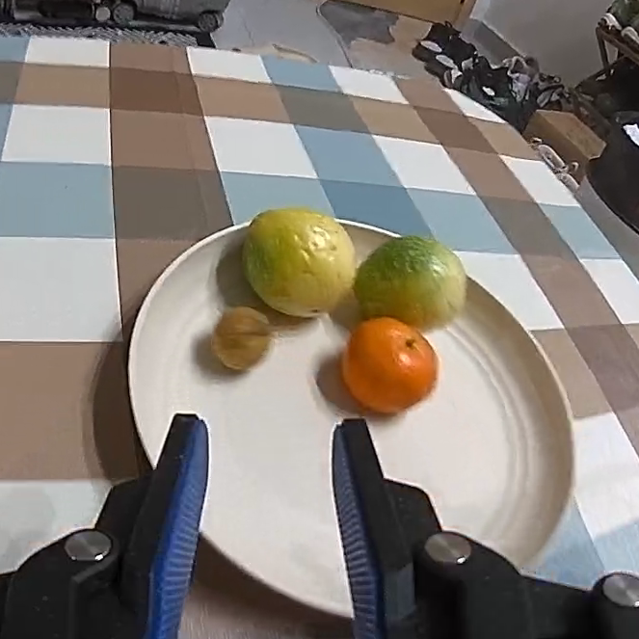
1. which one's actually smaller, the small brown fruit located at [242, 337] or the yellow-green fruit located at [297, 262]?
small brown fruit
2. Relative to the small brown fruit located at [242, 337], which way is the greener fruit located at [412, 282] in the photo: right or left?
right
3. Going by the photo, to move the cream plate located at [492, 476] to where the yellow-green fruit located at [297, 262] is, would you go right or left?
left
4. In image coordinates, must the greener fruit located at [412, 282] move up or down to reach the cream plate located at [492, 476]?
down
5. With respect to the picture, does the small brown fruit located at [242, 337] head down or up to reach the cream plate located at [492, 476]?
down
